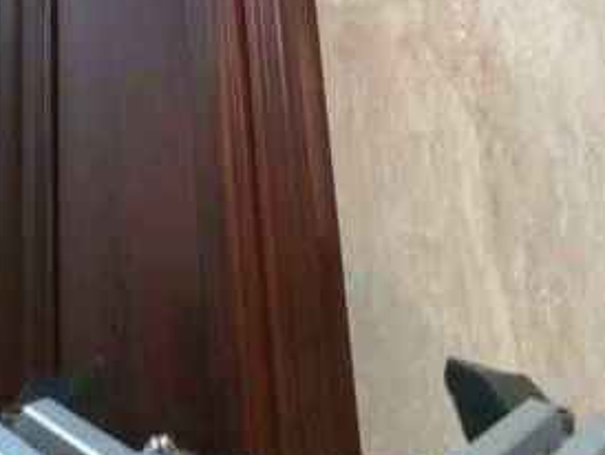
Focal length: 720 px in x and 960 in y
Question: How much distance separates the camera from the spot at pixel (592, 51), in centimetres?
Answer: 40.2 centimetres.

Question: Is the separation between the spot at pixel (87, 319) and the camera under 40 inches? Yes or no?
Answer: Yes.

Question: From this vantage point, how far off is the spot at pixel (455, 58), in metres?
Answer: 0.402 metres.

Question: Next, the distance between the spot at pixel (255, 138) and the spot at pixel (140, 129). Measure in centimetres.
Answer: 14.0 centimetres.

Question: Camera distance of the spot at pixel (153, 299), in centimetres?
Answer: 46.4 centimetres.

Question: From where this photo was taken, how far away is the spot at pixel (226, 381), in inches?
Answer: 14.2 inches.

